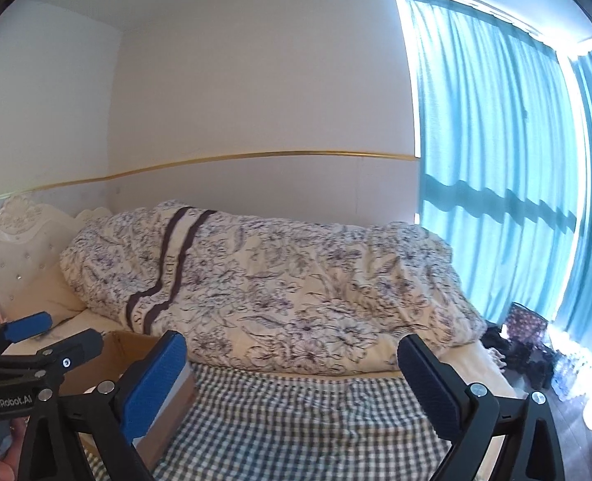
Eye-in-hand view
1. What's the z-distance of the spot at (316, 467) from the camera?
0.302 m.
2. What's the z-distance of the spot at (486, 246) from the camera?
1.243 m.
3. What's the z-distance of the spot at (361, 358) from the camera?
0.526 m.
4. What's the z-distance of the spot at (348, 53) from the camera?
1.083 m.
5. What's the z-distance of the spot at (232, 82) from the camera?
1.232 m.
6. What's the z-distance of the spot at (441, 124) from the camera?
1.142 m.
